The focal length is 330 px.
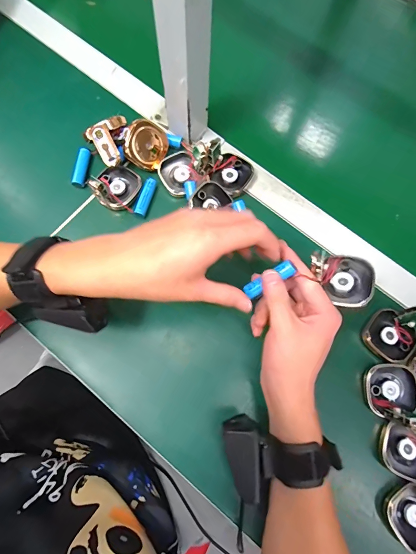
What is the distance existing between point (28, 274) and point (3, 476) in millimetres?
198

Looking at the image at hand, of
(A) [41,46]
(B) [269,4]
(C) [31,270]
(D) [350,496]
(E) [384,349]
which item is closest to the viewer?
(C) [31,270]

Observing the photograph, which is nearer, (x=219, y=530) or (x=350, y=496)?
(x=350, y=496)

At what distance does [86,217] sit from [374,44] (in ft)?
2.980

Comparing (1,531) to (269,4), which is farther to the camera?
(269,4)

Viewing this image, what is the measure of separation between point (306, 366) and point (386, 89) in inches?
37.34

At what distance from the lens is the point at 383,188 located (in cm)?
89.1

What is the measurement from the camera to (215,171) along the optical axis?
1.379 ft

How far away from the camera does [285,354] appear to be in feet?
0.906

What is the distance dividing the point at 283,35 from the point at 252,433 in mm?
679

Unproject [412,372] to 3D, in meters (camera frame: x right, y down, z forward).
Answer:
(0.218, 0.102, 0.349)

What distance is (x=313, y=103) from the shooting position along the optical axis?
0.743 metres

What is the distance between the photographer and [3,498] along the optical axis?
281 mm

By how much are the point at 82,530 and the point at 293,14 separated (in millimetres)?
810

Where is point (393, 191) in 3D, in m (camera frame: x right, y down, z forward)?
(0.498, -0.231, 0.878)

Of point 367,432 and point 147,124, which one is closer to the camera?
point 367,432

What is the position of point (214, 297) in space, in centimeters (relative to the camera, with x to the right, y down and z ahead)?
(0.5, 1.7, 27.0)

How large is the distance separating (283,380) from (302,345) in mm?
35

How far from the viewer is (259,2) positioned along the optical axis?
0.560 m

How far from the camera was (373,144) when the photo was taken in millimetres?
906

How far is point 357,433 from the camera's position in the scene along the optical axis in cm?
35.4

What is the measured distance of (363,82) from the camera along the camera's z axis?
0.907 metres

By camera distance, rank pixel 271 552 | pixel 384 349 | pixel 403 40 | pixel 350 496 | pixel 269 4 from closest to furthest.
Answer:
1. pixel 271 552
2. pixel 350 496
3. pixel 384 349
4. pixel 269 4
5. pixel 403 40
